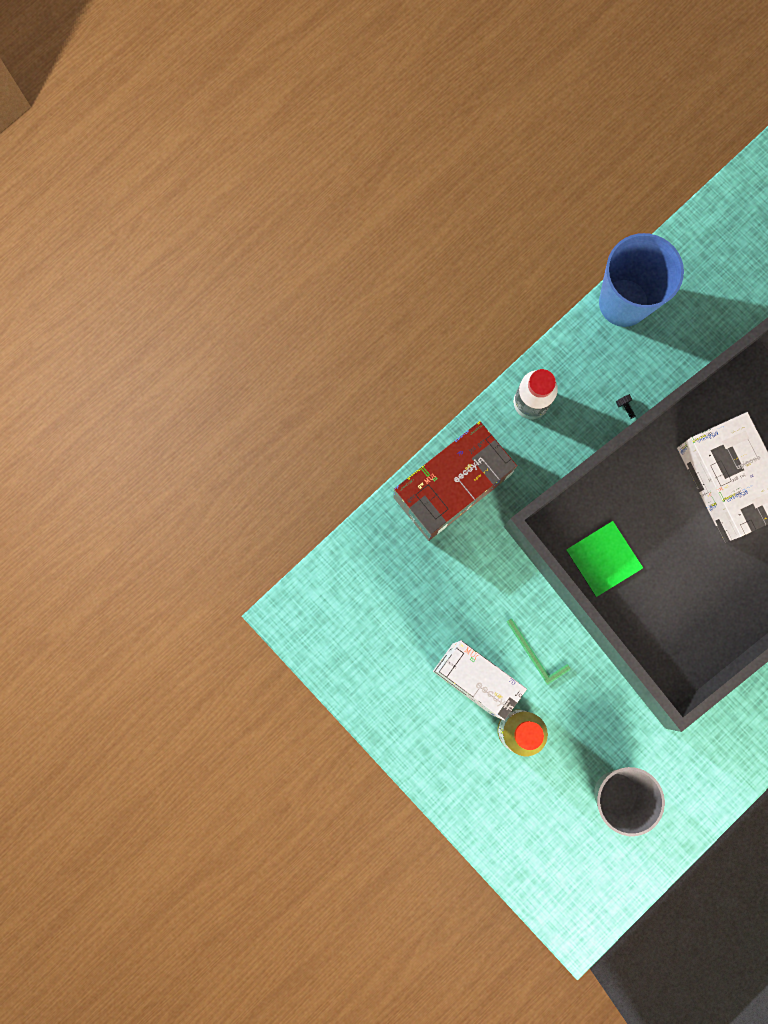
Work out which of the box at pixel (479, 680) and the cup at pixel (639, 278) is closer to the camera.
box
Work out which of the bottle at pixel (535, 394) and point (3, 853) is closer to the camera.
bottle at pixel (535, 394)
Work out which of the tile at pixel (604, 559) and point (282, 760) is closer to the camera.
tile at pixel (604, 559)
Work out which of point (764, 375) and point (111, 442) is closer to the camera.
point (764, 375)
